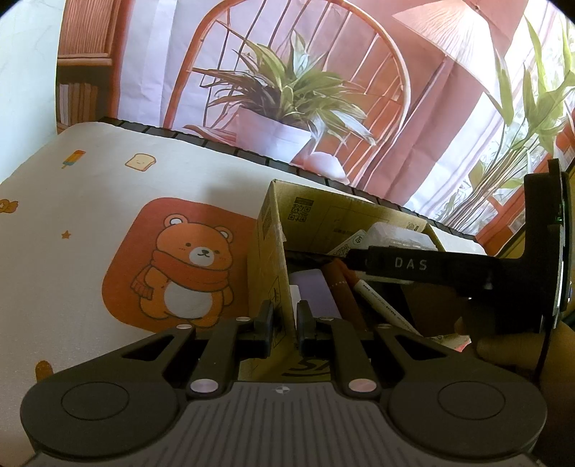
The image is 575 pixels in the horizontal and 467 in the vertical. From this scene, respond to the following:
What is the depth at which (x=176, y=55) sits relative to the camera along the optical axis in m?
0.349

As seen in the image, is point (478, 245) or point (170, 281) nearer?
point (170, 281)

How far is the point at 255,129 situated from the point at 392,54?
1.002ft

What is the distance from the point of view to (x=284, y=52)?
389 millimetres

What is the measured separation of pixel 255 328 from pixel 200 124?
50.0cm

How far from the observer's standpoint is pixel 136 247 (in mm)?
250

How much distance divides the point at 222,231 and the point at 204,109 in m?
0.305

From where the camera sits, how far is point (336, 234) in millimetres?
277

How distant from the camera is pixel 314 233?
0.272 meters

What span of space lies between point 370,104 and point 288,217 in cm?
33.4

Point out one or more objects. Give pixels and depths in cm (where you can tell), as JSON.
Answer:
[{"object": "bear", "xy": [187, 273], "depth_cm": 25.4}, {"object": "smooth pale mat", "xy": [90, 201], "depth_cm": 26.3}, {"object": "slim white marker", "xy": [381, 305]}, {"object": "brown cylindrical stick", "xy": [340, 287]}]

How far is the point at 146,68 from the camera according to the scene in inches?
14.13

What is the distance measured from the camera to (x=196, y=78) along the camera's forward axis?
0.420 m

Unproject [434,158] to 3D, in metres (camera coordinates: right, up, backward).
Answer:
(0.318, 0.179, -0.488)

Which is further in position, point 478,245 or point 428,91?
point 478,245

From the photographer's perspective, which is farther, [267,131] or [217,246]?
[267,131]

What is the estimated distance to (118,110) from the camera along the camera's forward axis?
0.410 metres

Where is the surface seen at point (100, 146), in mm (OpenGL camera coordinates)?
(-304, 158, -342)
